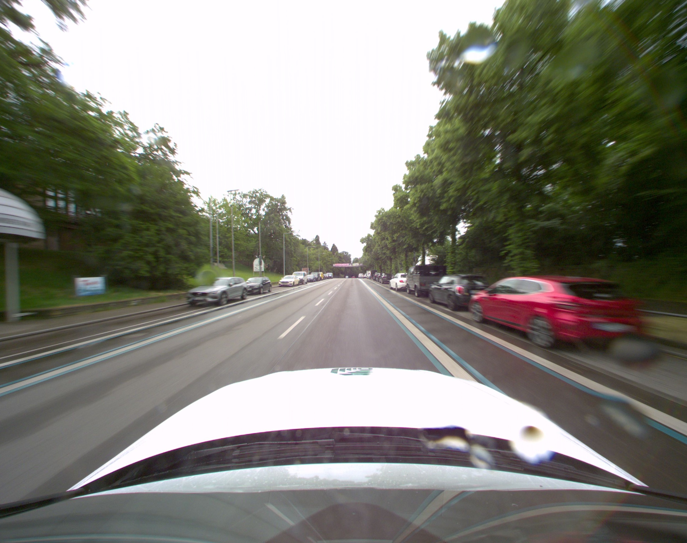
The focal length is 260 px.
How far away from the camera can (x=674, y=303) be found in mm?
8426

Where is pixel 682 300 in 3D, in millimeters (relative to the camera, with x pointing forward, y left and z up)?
(9107, -11829, -1044)

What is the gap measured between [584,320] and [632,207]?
37.5 ft

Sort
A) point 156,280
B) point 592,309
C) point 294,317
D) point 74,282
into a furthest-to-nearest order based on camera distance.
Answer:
point 156,280
point 74,282
point 294,317
point 592,309

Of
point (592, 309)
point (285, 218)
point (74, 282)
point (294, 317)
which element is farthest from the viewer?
point (285, 218)

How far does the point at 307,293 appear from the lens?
18983 millimetres

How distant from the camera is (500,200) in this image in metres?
10.8

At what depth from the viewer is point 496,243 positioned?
2166cm

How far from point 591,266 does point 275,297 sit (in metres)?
17.8

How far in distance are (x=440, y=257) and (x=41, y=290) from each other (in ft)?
127

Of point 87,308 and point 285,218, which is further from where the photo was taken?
point 285,218

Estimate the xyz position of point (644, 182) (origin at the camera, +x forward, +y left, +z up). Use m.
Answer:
(11.03, -12.69, 3.69)

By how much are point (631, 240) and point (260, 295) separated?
21047 millimetres

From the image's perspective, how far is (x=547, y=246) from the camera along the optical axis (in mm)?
18454

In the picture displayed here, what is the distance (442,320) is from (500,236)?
1769 centimetres

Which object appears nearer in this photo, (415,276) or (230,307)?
(230,307)

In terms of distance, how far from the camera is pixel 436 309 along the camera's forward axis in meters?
10.3

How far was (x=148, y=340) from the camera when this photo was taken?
6430 mm

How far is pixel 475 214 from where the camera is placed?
65.2 ft

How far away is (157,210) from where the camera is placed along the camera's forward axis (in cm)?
1613

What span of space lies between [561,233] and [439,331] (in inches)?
571

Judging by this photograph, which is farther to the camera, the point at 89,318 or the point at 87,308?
the point at 87,308

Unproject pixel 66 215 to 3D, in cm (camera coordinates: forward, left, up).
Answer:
(1643, 1804, 346)
